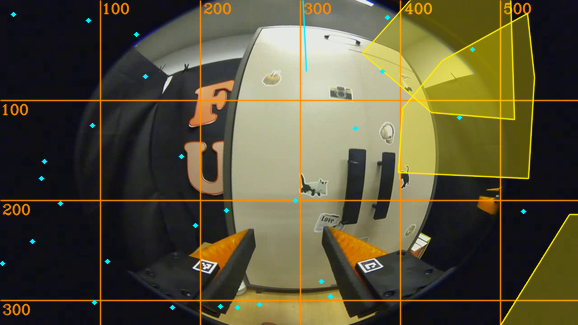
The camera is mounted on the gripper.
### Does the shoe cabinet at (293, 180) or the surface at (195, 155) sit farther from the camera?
The surface at (195, 155).

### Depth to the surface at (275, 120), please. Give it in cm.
23.4 cm.

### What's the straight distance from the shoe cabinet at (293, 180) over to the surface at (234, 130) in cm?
14.1 cm.

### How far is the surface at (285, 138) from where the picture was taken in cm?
23.4 cm.

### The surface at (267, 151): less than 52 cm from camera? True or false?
True.

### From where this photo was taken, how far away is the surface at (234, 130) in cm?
23.3 cm.

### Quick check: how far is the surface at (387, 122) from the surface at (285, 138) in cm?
21.7 cm.

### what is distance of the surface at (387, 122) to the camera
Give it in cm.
23.7 cm.

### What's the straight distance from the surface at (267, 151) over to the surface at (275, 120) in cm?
6.1 cm.

